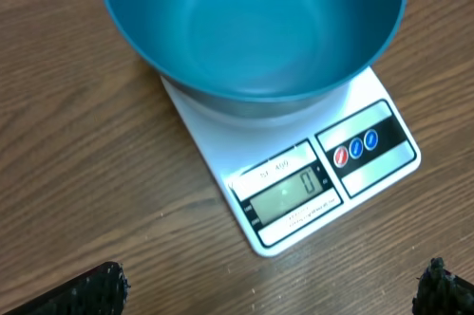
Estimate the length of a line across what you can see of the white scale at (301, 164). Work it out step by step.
Physical span ~ 14.9 cm
Edges: (212, 171), (378, 80)
Apparent span = sqrt((378 - 212)**2 + (171 - 80)**2) = 189 px
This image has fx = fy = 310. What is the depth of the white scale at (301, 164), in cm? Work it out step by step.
Distance = focal length * physical span / apparent span = 310 * 14.9 / 189 = 24.4 cm
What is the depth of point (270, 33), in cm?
22.9
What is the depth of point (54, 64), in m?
0.247
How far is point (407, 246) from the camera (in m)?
0.243
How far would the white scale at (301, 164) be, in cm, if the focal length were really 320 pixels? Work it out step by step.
Distance = focal length * physical span / apparent span = 320 * 14.9 / 189 = 25.2 cm
